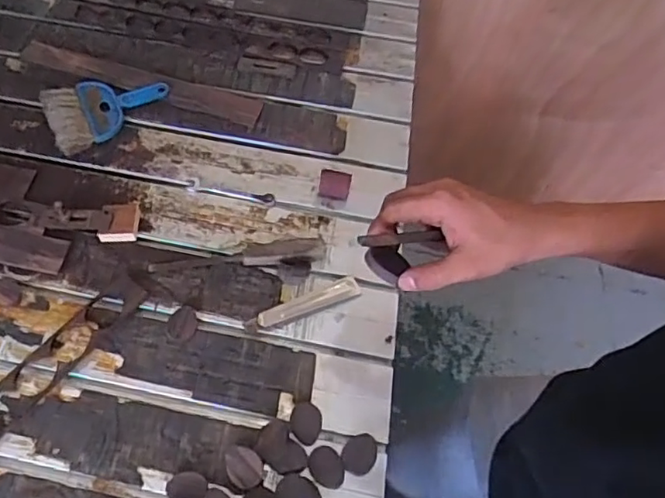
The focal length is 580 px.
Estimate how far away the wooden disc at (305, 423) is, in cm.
66.0
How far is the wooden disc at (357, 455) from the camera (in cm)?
63.9
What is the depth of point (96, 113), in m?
0.899
